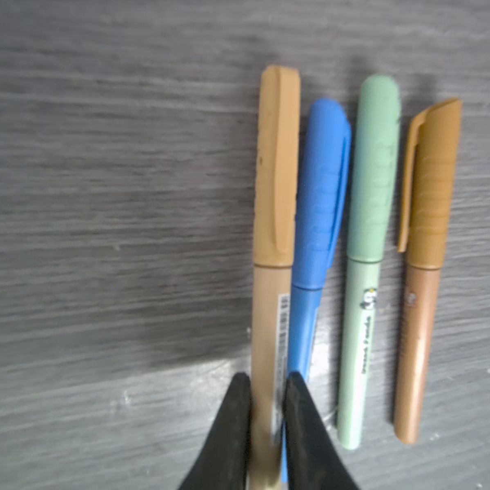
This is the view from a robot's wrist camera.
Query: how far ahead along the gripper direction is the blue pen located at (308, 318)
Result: About 1.3 cm.
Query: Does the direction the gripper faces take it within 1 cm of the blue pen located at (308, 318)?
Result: No.
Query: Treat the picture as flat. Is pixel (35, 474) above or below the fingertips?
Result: Below.
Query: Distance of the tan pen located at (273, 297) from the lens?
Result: About 8.2 cm.
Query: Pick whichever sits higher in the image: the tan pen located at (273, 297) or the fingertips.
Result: The tan pen located at (273, 297).
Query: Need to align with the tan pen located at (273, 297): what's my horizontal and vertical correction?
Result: Right by 0.3 cm / up by 3.5 cm.
